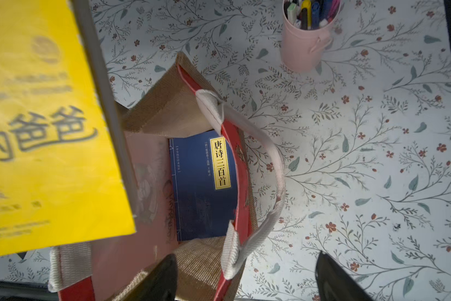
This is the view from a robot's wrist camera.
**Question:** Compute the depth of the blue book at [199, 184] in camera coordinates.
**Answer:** 35.9 cm

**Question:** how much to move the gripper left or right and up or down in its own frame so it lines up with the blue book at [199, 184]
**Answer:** 10.2 cm left, 11.1 cm down

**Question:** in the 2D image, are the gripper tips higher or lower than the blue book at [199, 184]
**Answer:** lower

